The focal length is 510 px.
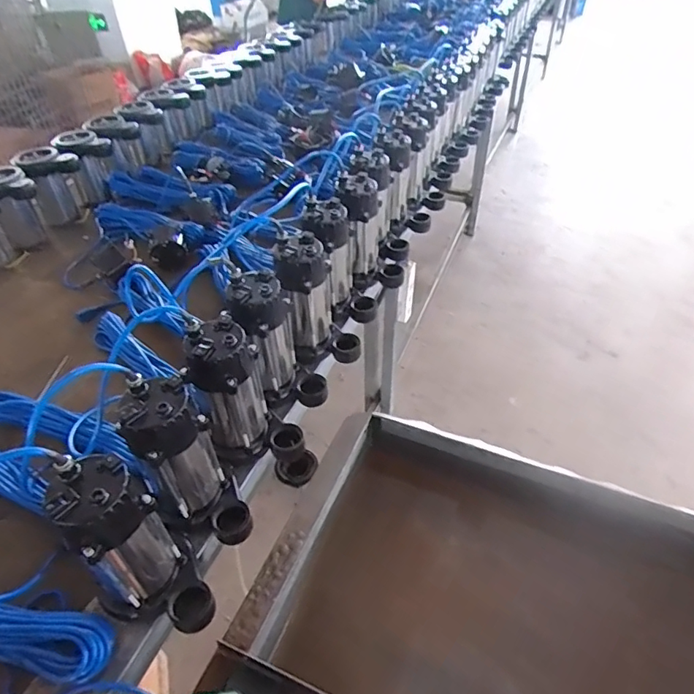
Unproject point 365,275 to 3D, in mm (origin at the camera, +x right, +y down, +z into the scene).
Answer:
(43, -166, 1182)

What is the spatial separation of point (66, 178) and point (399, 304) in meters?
1.002

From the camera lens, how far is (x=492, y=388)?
202.8 cm

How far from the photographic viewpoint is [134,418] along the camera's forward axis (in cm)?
63.4

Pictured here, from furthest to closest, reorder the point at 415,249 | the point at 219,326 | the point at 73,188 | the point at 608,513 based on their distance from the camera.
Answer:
1. the point at 415,249
2. the point at 73,188
3. the point at 608,513
4. the point at 219,326

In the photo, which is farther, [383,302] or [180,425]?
[383,302]

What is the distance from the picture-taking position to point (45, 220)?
139.3 centimetres

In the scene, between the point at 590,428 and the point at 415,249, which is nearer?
the point at 590,428

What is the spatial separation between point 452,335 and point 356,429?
52.06 inches

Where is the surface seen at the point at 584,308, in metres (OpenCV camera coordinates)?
(1.150, -0.185, 2.483)

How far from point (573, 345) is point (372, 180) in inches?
60.88

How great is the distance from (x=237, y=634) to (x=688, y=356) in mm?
2357

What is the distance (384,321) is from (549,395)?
882mm

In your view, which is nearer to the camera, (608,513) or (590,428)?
(608,513)

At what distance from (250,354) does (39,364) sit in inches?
34.07

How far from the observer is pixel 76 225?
4.982 ft

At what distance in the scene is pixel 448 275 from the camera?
101.56 inches

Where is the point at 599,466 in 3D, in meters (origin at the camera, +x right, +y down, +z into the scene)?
(0.901, 0.426, 1.834)

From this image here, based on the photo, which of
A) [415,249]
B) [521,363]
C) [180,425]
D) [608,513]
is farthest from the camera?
[415,249]

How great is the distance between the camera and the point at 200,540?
0.759m

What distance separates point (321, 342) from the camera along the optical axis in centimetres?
101.4

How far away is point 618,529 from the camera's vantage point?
0.860 m

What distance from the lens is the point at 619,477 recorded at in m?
1.810
